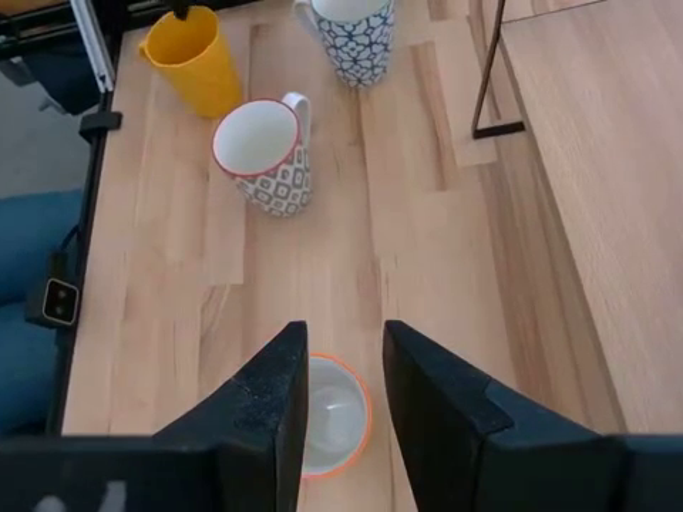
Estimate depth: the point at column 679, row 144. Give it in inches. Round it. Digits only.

12

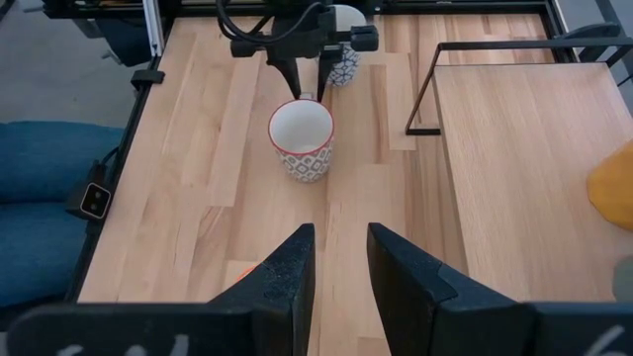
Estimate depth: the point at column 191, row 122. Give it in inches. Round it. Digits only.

22

